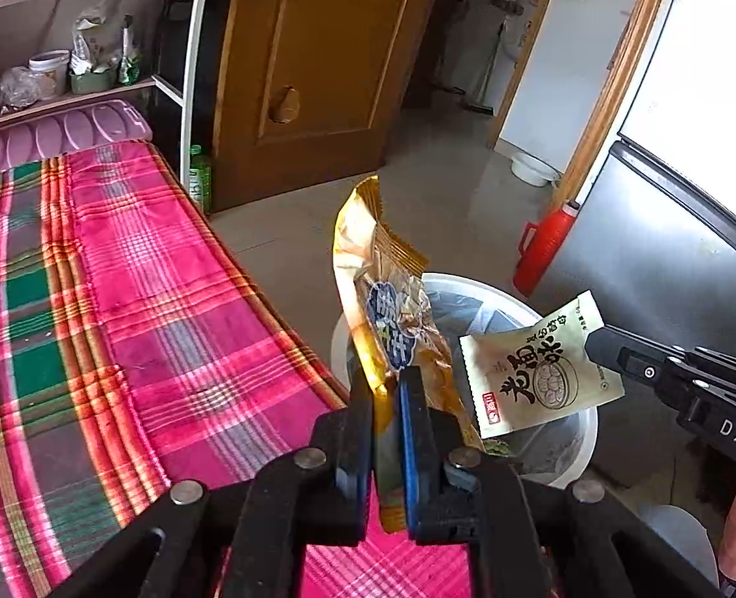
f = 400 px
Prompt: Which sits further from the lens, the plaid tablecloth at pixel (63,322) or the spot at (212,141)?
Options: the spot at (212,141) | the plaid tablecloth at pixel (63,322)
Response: the spot at (212,141)

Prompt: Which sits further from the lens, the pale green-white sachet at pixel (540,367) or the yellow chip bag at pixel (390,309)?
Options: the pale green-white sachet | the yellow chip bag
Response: the pale green-white sachet

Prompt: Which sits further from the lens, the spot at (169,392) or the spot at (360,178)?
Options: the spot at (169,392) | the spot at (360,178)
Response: the spot at (360,178)

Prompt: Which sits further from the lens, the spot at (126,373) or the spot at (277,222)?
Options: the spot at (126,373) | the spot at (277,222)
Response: the spot at (277,222)

